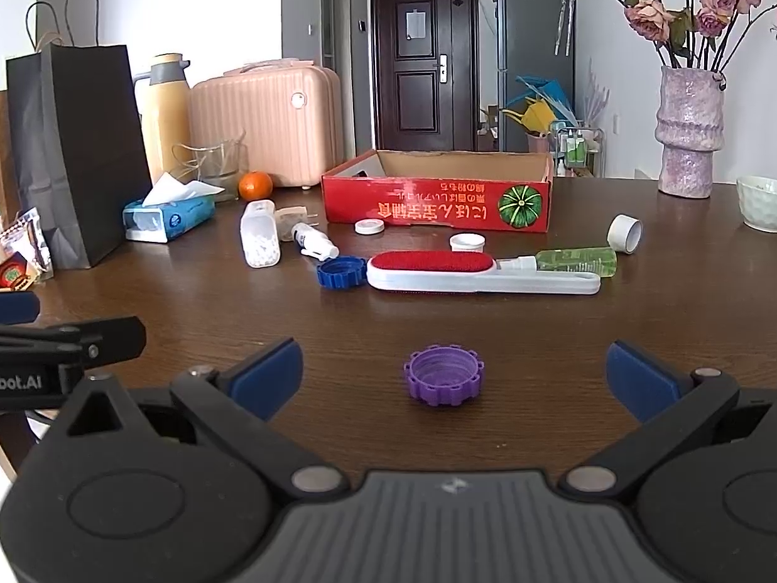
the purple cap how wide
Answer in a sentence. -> In reality, the purple cap is 0.053 m wide.
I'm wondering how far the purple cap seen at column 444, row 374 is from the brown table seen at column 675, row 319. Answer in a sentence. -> The distance from the brown table to the purple cap is 0.228 m.
